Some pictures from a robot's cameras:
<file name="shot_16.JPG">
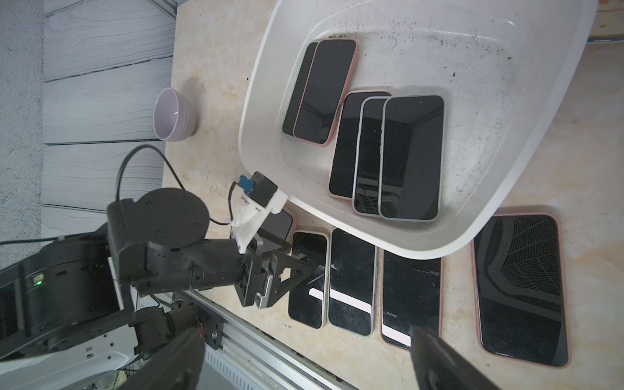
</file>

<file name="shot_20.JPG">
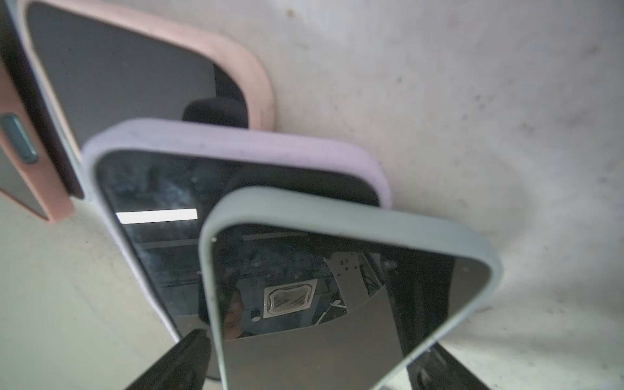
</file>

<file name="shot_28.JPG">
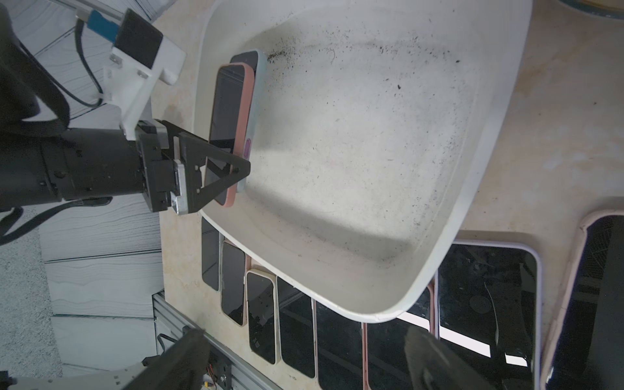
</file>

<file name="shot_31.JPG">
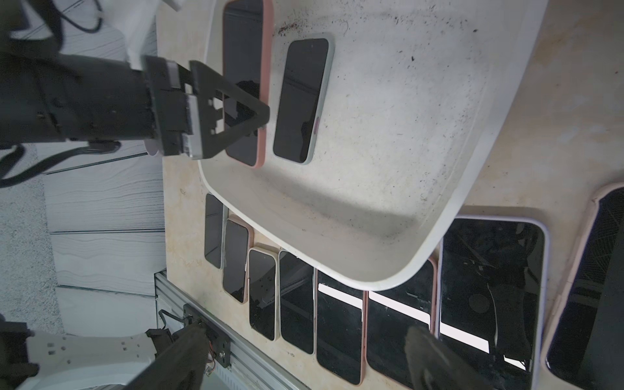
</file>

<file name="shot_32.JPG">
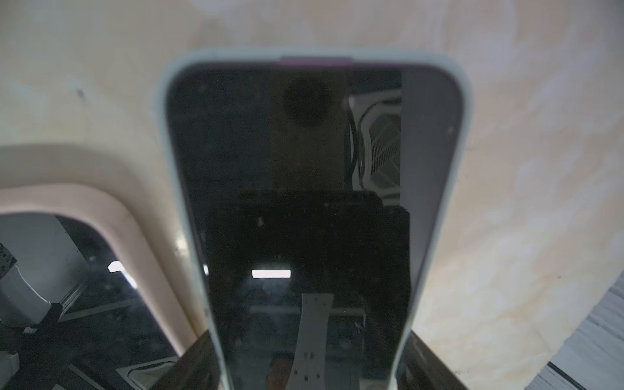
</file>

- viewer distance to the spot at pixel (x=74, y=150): 6 cm
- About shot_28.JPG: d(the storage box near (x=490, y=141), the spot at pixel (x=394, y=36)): 15 cm
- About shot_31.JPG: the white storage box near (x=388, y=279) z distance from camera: 18 cm
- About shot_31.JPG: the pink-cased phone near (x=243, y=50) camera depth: 22 cm
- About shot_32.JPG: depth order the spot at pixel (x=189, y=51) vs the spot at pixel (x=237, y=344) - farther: the spot at pixel (x=237, y=344)
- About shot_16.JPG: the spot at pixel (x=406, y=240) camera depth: 26 cm
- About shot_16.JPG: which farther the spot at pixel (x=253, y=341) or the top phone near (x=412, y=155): the spot at pixel (x=253, y=341)
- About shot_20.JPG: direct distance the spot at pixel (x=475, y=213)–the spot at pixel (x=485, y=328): 5 cm
